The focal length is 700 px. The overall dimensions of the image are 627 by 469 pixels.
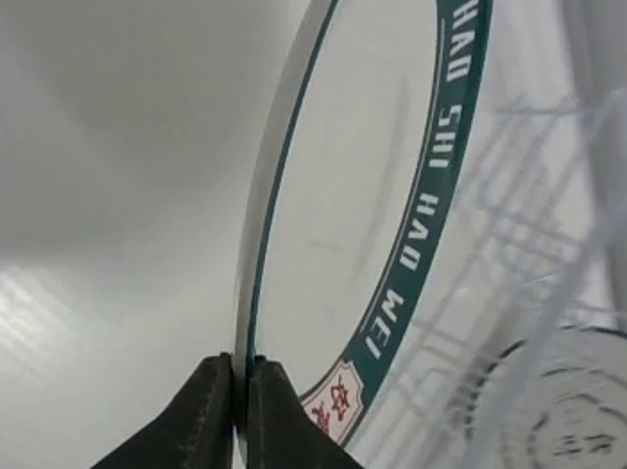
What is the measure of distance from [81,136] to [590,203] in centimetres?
50.9

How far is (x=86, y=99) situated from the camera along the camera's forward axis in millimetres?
247

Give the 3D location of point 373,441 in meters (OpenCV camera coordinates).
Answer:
(0.040, 0.140, 0.469)

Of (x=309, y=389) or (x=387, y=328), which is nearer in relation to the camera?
(x=309, y=389)

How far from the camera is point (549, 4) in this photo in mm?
482

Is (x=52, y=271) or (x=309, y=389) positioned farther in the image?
(x=52, y=271)

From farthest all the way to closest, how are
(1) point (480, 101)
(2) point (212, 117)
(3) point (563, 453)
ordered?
(3) point (563, 453), (1) point (480, 101), (2) point (212, 117)

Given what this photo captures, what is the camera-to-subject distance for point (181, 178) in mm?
288

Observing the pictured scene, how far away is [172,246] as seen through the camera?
291 millimetres

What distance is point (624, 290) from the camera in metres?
0.80

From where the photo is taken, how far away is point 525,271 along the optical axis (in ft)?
1.89

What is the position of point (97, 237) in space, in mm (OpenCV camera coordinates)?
(-82, 1, 262)

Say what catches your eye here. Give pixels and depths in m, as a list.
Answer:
- white plate [590,417]: 0.535 m

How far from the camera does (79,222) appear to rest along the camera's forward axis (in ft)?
0.84

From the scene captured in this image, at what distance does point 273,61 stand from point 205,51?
38 mm

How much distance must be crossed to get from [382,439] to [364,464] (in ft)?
0.07

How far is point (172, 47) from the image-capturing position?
10.58 inches

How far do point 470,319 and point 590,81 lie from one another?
212 mm
